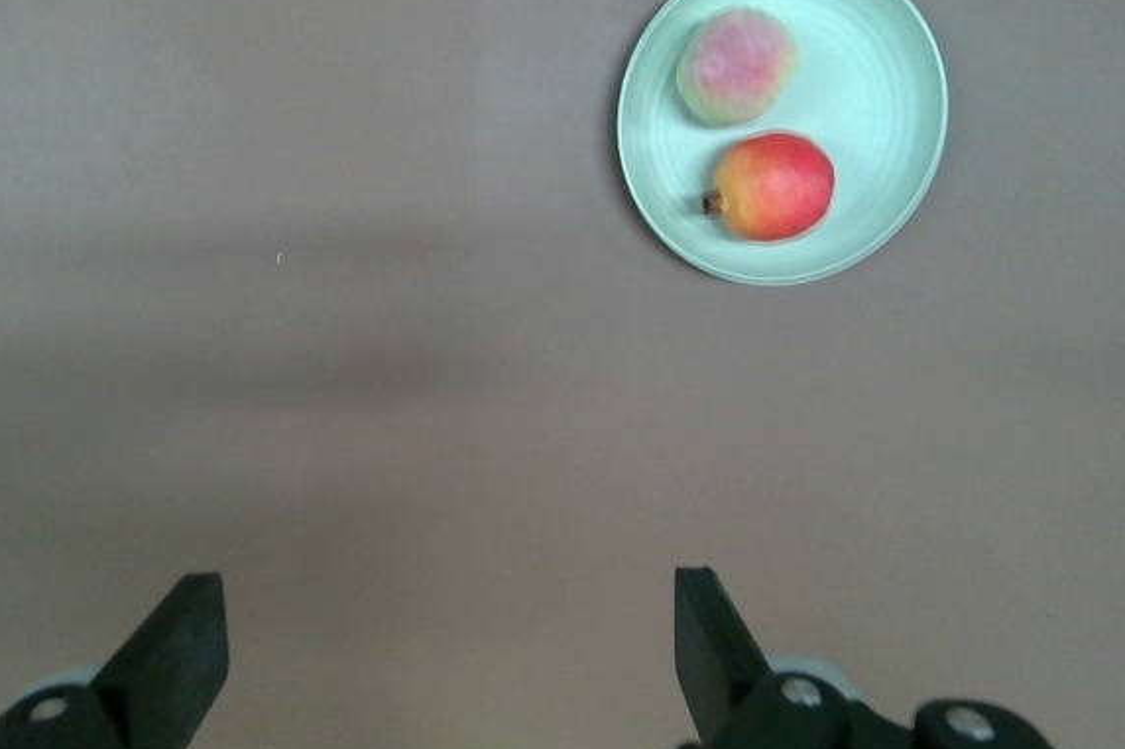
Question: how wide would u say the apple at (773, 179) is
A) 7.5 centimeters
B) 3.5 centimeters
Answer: A

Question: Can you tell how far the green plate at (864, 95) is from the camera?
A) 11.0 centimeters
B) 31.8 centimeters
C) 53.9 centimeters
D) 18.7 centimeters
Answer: C

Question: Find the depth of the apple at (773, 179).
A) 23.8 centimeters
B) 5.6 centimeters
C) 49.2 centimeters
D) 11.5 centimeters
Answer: C

